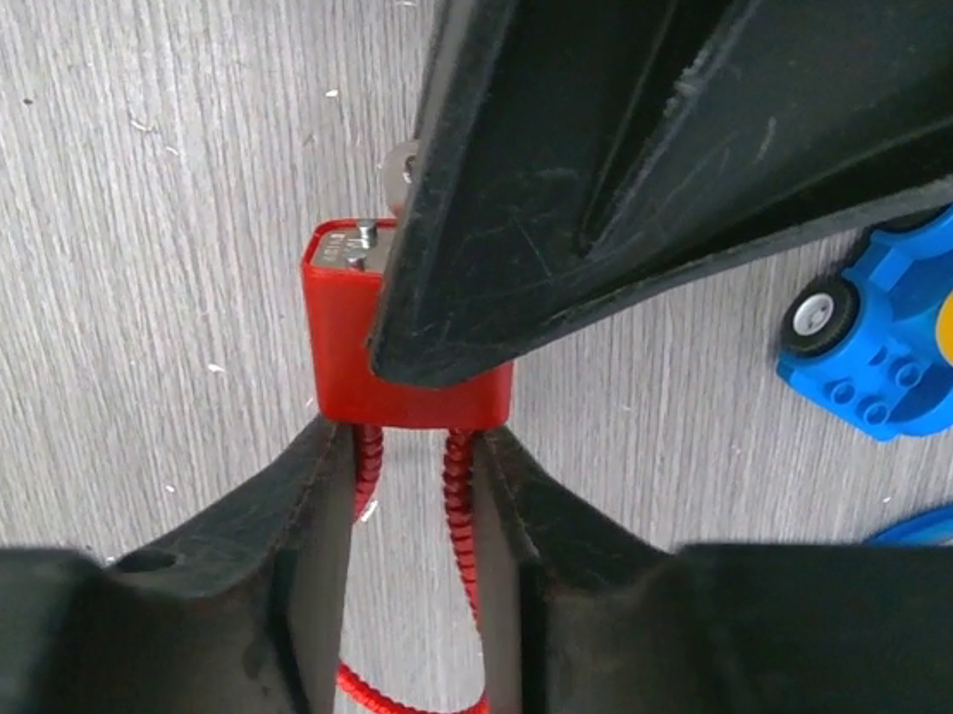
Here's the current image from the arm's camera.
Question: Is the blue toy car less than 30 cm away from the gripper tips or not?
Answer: yes

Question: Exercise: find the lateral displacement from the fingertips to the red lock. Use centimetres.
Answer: left 0.8 cm

